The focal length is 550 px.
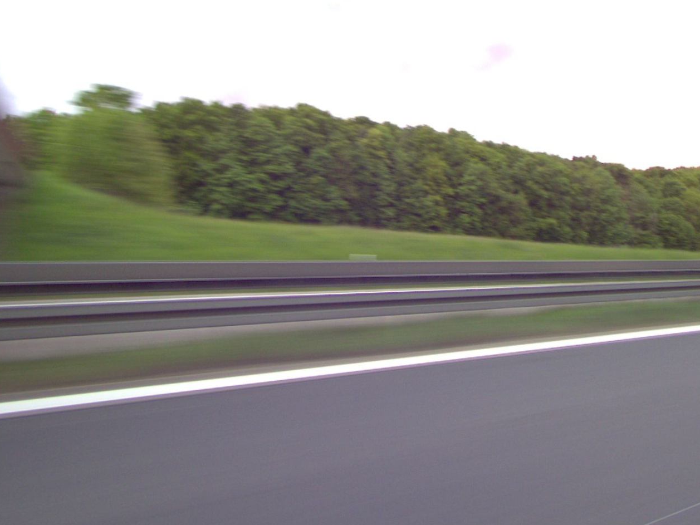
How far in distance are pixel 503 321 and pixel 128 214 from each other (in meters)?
21.7

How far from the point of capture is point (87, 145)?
117 ft

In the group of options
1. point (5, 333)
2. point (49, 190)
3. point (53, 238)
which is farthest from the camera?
point (49, 190)

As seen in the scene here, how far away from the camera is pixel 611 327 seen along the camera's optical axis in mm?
9336

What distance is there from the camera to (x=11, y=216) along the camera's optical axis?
23.5 meters

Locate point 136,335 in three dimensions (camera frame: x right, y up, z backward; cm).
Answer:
(-281, -93, -734)

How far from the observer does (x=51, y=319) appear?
5546mm

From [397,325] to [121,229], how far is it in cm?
1819

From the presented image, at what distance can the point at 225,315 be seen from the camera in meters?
6.42

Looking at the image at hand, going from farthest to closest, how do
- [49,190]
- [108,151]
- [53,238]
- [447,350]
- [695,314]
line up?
[108,151] > [49,190] > [53,238] > [695,314] > [447,350]

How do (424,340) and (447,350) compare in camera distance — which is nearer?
(447,350)

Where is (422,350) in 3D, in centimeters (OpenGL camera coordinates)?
(99, -113, -737)

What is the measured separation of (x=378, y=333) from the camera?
828cm

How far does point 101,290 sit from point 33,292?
851mm

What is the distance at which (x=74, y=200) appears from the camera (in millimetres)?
26262

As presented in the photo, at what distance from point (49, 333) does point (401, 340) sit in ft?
14.1

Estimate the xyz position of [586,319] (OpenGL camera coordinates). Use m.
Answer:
(4.43, -1.02, -10.22)

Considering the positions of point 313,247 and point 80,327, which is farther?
point 313,247

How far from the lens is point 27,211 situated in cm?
2387

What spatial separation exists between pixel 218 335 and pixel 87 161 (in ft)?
129

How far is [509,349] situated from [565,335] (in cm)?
172

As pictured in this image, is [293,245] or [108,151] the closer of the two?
[293,245]

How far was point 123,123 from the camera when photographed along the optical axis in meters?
39.6
